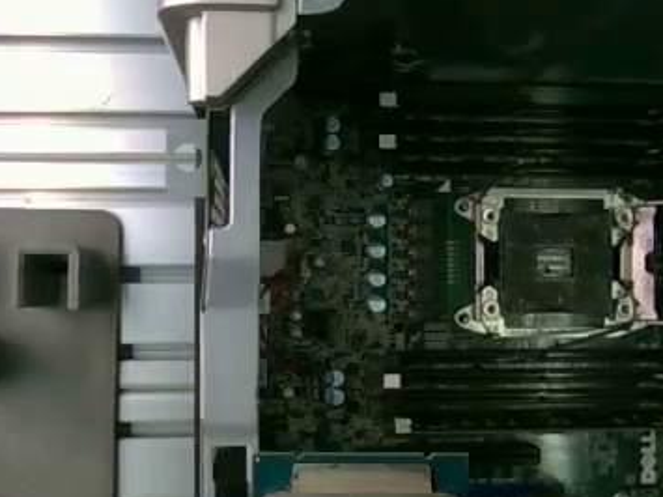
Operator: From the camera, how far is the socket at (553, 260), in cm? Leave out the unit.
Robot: 38
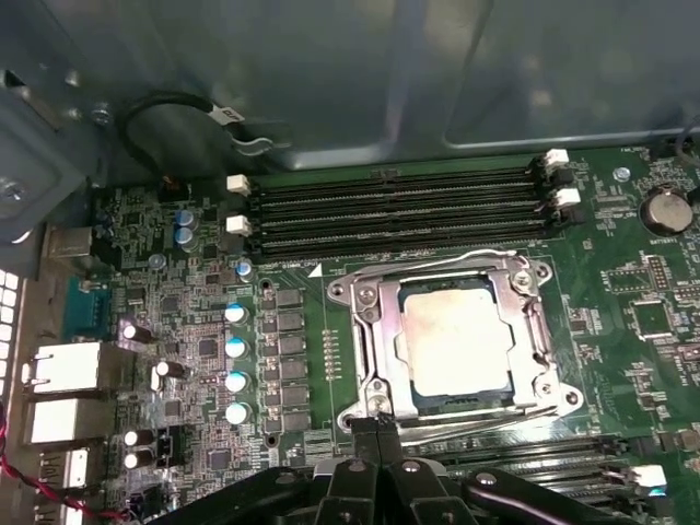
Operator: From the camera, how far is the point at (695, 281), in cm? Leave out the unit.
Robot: 20
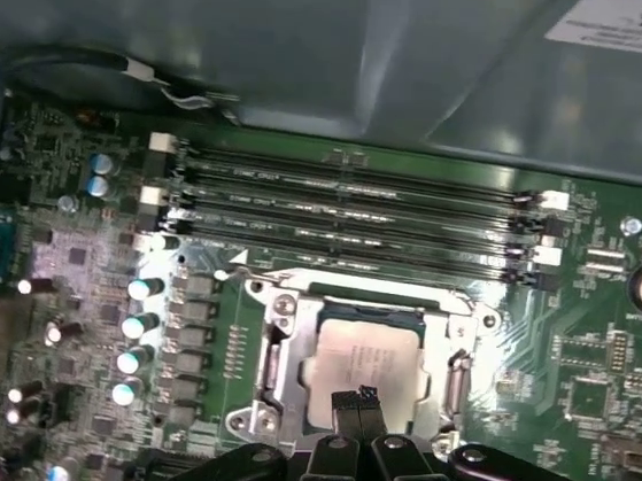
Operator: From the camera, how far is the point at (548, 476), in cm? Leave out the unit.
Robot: 10
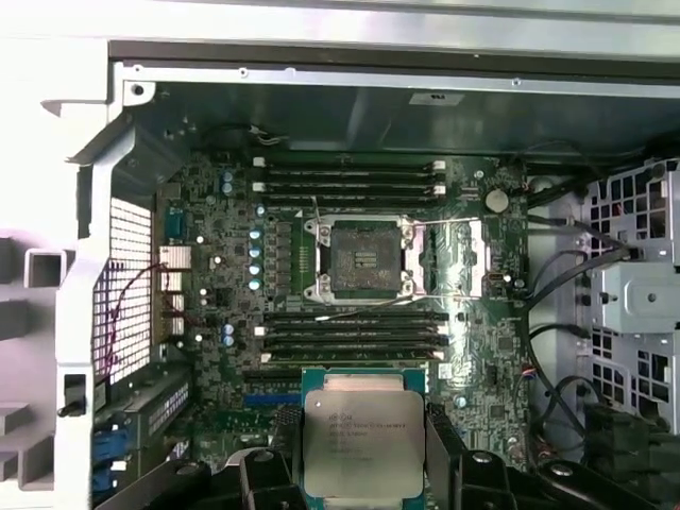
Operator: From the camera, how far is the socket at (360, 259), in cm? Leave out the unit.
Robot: 35
